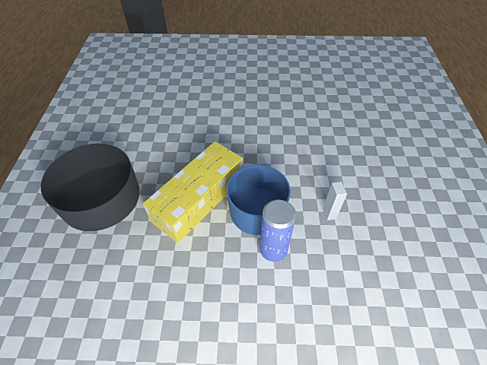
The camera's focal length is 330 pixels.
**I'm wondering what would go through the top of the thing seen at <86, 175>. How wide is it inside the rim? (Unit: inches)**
7

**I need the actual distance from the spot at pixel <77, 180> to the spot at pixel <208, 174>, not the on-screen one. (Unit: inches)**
12

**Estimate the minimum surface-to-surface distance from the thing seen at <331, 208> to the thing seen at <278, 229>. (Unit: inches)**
4

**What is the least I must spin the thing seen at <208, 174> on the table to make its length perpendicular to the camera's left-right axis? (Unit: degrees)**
38

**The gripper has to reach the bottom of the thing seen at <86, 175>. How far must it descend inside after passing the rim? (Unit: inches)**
3

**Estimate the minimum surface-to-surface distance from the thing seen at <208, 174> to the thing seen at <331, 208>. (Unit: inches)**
7

